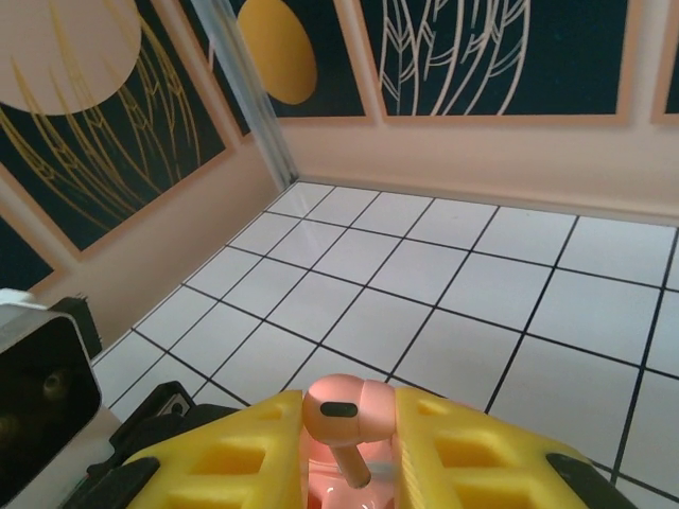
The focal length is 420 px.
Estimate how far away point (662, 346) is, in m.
0.366
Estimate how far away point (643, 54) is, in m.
0.417
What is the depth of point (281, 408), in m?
0.081
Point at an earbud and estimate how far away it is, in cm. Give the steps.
Location: (350, 410)
Endpoints: (303, 402), (379, 440)
Size in pixels = sqrt((379 - 303)^2 + (440 - 402)^2) = 85 px
Real size ≈ 1.7 cm
Depth = focal length * real size / size in pixels = 420 * 1.7 / 85 = 8.4 cm
